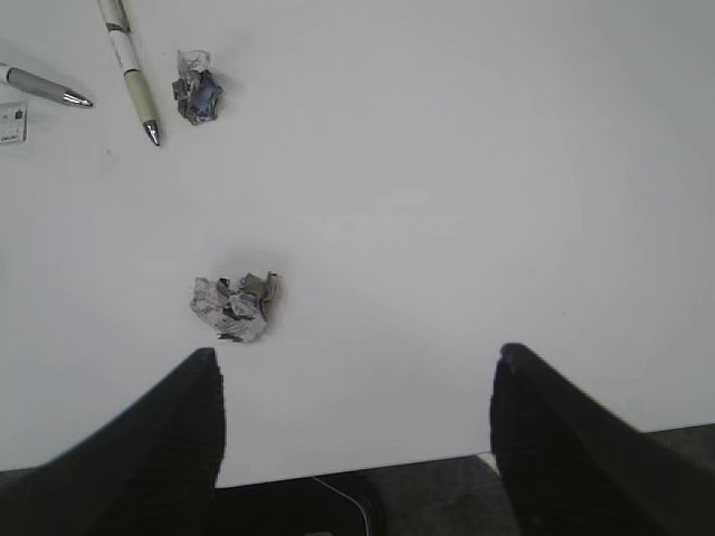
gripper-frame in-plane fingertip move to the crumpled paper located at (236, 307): Left: 6.5 cm, then down: 9.0 cm
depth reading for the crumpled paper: 31.7 cm
